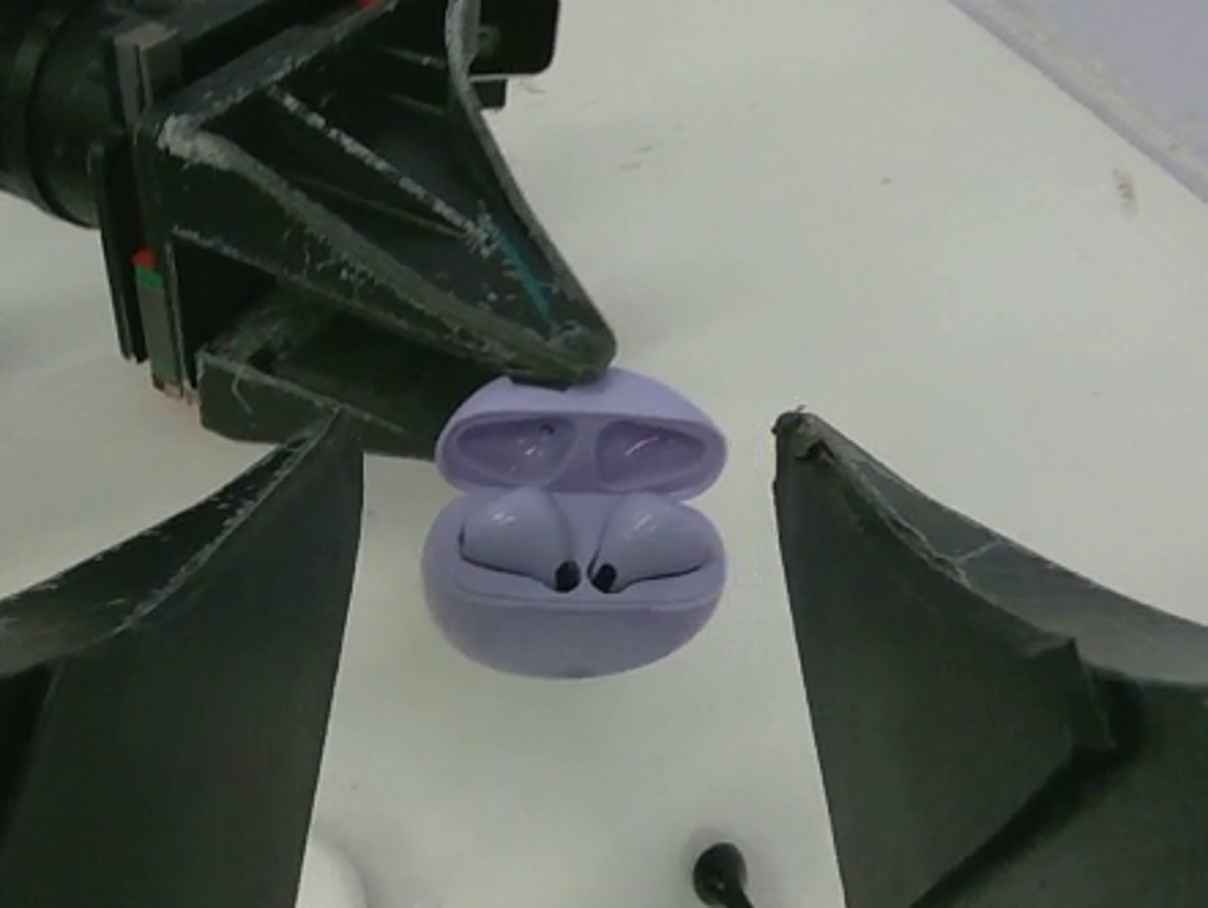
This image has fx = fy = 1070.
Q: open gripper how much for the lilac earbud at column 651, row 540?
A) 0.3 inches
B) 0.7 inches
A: B
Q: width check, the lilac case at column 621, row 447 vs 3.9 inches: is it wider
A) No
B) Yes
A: A
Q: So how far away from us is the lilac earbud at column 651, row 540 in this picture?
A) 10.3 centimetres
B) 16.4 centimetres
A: B
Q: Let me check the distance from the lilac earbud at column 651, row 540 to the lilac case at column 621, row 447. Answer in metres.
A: 0.015 metres.
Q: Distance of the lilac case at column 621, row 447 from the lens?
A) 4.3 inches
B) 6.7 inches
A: B
